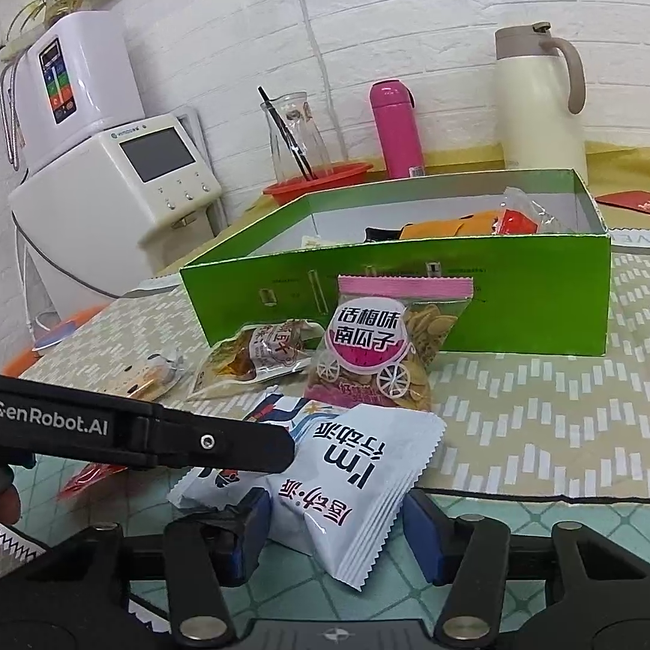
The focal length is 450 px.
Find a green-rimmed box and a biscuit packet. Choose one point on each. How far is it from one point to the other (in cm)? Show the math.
Green-rimmed box: at (541, 297), depth ≈ 21.1 cm
Biscuit packet: at (388, 329), depth ≈ 20.0 cm
Gap in the image plane ≈ 8.5 cm
Depth gap = 21.1 − 20.0 = 1.1 cm
Total distance = √(gap in the image plane² + depth gap²) = √(8.5² + 1.1²) = 8.6 cm
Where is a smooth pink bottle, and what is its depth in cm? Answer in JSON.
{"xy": [391, 99], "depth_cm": 58.8}
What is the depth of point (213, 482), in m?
0.181
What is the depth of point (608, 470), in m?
0.156
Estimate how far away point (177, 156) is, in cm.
76.2
